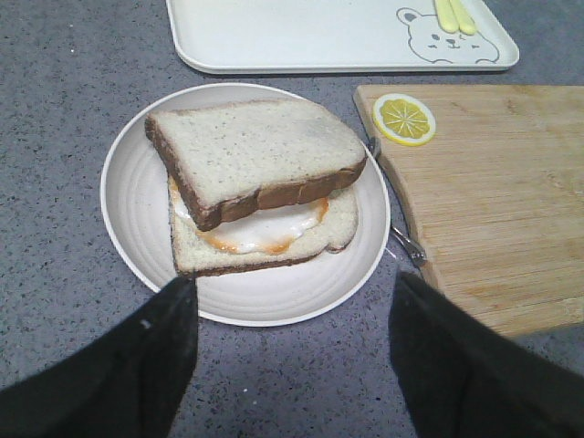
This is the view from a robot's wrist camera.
the sandwich depth (from camera):
28 cm.
breadth of the sandwich:
13 cm.
